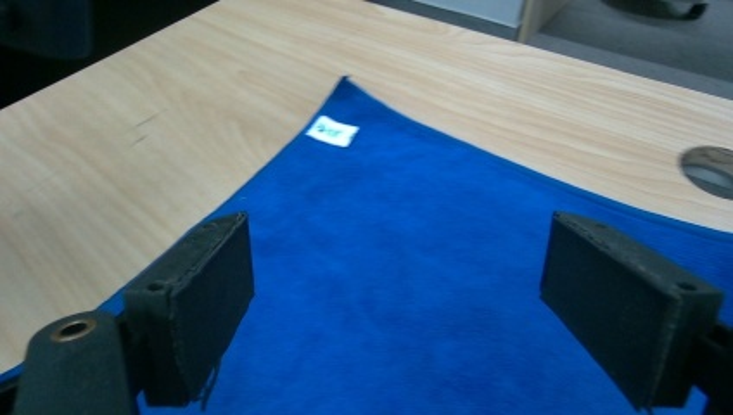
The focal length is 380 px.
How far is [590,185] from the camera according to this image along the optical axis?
0.818 ft

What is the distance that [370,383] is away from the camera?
0.600ft

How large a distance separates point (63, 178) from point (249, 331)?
8.76 inches

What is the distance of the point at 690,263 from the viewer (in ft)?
0.666

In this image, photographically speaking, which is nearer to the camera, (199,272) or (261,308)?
(199,272)

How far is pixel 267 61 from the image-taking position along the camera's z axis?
0.383 m

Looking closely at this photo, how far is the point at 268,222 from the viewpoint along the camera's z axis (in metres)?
0.252

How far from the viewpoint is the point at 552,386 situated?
0.176 m

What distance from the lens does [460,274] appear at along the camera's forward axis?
0.216 meters

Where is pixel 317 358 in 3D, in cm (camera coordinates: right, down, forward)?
(-2.5, 7.8, 19.2)

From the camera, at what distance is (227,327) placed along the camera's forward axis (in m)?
0.081

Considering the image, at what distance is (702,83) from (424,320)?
147.7 centimetres

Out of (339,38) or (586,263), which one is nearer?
(586,263)

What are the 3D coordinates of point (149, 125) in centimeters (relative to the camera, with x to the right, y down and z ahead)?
(-19.3, -7.3, 33.3)

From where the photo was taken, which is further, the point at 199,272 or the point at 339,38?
the point at 339,38

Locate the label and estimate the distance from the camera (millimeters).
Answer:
[334,132], 296 millimeters

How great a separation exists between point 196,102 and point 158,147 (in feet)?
0.200

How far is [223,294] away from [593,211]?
0.232 m
